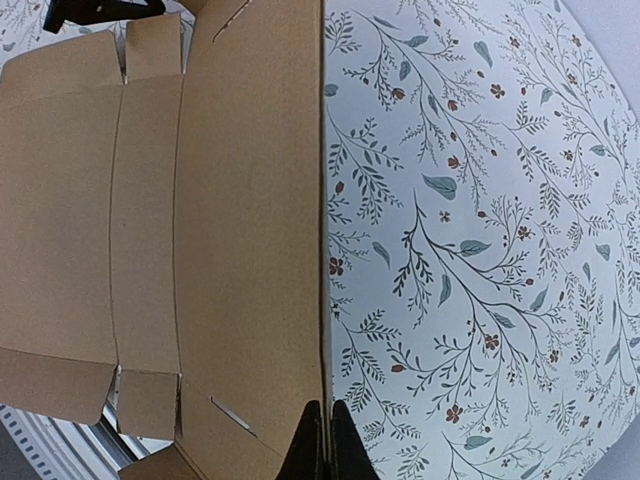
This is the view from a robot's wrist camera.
1. Please verify whether the lens is less than 20 centimetres from the spot at x=521, y=347.
no
2. Is the spot at x=497, y=392 nearer to the camera than the spot at x=73, y=168, or the other way round?
the spot at x=73, y=168
3. Please tell me the depth of the spot at x=498, y=181 as seen from the camera.
approx. 28.4 centimetres
4. what is distance of the spot at x=77, y=177 to the camera
approx. 23.8 centimetres
5. What's the straight distance from the spot at x=376, y=193 over to the spot at x=77, y=177?
approx. 25.6 centimetres
6. Taking depth into account, what's the distance between the spot at x=498, y=181 and the spot at x=497, y=392?
approx. 20.1 centimetres
7. What's the z-distance of the spot at x=376, y=193 from the camera?
approx. 27.2 centimetres
8. Can you tell how far the spot at x=353, y=384 is from the camera?
approx. 26.5 centimetres
